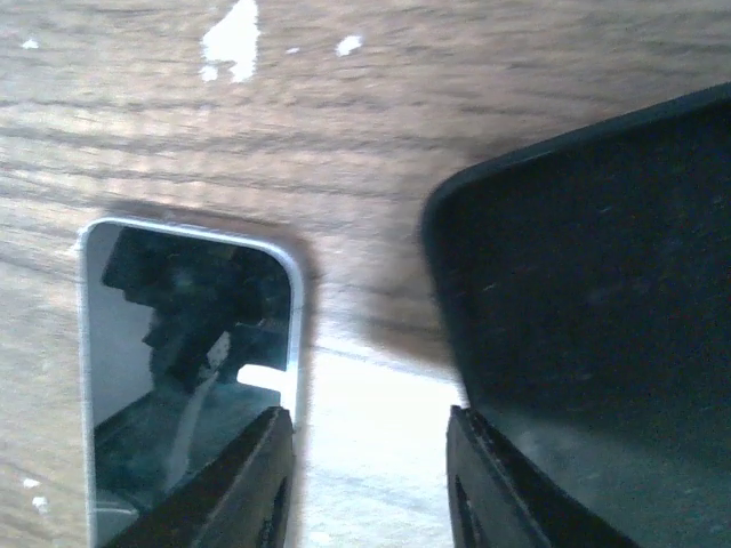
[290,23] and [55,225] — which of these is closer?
[290,23]

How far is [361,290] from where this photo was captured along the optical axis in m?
0.118

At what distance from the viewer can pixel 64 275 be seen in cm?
14.6

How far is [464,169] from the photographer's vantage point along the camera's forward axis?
4.07 inches

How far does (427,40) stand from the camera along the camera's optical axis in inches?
3.92

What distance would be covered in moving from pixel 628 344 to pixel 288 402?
0.087 meters

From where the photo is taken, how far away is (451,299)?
0.358 feet

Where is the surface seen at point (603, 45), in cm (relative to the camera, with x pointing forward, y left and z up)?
(9.1, -4.9, 4.7)

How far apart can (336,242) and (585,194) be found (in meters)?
0.059

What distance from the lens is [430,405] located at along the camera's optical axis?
119 millimetres

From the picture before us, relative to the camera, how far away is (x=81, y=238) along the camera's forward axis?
0.140 meters

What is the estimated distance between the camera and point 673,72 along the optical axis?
0.088 meters

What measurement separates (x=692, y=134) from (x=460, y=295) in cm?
5.7

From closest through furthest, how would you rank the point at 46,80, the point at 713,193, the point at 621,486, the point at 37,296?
the point at 713,193, the point at 621,486, the point at 46,80, the point at 37,296

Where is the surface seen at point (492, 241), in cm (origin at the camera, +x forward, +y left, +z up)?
(10.3, -3.0, 0.7)

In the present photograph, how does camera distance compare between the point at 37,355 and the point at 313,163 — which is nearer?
the point at 313,163

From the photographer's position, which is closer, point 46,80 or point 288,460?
point 288,460

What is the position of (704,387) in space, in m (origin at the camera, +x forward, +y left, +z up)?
(0.098, -0.076, -0.025)

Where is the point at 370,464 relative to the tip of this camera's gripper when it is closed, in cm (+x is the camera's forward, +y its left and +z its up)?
(3.4, -0.1, -2.1)

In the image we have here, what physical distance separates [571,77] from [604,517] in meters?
0.107

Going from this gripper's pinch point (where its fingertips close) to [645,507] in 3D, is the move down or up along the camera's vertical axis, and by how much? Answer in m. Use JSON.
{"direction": "down", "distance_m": 0.023}

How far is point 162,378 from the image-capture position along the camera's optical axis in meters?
0.135

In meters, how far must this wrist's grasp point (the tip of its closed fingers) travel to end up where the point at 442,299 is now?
0.037

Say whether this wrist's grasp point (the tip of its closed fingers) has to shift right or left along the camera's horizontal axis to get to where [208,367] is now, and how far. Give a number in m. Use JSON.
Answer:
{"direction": "left", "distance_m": 0.047}

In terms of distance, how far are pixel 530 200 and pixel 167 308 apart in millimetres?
102

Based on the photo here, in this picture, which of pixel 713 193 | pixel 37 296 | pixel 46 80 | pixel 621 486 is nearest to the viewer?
pixel 713 193

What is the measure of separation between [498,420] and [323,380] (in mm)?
48
